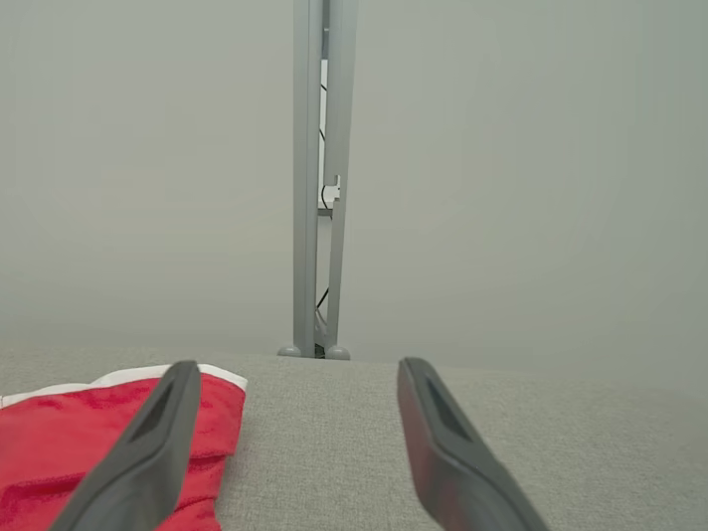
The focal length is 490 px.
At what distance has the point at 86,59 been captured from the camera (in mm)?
630

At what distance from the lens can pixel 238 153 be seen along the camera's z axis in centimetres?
67.4

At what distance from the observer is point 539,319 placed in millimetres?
749

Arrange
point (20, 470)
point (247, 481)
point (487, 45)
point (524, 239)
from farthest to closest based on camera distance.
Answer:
point (524, 239) → point (487, 45) → point (247, 481) → point (20, 470)

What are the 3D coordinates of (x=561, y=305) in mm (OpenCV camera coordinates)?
(296, 61, 744)

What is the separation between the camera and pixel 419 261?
72.6cm

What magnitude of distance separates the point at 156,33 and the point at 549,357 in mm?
707

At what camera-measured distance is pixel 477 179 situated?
693mm

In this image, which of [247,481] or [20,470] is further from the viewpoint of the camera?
[247,481]

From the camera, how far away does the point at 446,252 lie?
0.722 meters

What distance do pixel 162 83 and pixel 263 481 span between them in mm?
554

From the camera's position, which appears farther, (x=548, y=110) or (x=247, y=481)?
(x=548, y=110)

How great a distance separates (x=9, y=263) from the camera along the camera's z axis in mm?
697

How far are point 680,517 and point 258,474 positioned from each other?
248 millimetres

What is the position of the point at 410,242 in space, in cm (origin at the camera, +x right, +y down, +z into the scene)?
(7.8, -3.1, 71.9)

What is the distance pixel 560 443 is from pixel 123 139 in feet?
2.060

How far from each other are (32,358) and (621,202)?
28.49 inches

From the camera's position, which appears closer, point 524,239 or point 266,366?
point 266,366

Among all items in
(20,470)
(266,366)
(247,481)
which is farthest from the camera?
(266,366)

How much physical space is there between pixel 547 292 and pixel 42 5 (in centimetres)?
77.0

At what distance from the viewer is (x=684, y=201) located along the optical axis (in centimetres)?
69.9

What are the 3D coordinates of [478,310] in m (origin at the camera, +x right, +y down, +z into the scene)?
(0.182, 0.069, 0.747)

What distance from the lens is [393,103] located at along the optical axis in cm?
66.8
